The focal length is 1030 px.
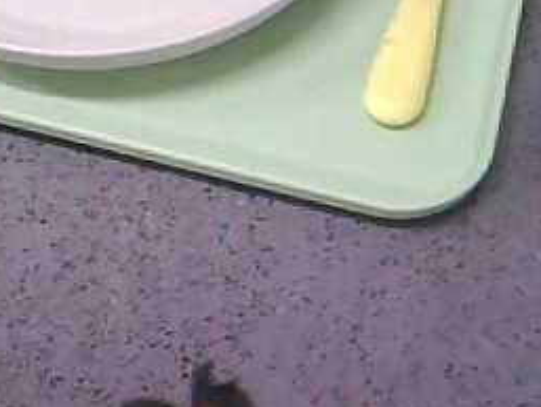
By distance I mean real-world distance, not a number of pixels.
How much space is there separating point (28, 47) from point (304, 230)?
0.386 feet

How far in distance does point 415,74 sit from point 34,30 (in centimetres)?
14.8

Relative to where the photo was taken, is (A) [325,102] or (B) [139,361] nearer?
(B) [139,361]

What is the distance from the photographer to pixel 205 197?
37.2 cm

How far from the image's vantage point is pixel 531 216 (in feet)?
1.223

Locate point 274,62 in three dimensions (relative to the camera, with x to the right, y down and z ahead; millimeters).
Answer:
(2, -55, 403)

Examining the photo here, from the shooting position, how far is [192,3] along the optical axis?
1.359 ft

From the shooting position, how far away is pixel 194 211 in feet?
1.207

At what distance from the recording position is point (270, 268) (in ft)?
1.170

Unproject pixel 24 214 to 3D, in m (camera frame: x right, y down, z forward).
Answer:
(-0.088, 0.004, 0.364)

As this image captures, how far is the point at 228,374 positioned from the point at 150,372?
0.025 meters

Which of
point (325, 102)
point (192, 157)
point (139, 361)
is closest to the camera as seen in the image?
point (139, 361)

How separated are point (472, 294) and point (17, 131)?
17.4 centimetres

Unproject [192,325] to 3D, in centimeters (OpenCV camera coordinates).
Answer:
(-2.6, 4.1, 34.3)

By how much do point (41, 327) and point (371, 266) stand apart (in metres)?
0.114

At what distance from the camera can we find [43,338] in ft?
1.108

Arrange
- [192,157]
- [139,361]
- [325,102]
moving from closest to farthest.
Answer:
[139,361] → [192,157] → [325,102]

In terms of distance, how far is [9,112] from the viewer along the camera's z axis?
1.221 feet

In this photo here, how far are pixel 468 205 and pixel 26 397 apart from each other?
166 mm

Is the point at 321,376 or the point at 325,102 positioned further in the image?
the point at 325,102

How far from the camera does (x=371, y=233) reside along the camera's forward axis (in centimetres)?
36.7

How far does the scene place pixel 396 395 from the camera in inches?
13.17

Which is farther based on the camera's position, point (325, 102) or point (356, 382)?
point (325, 102)
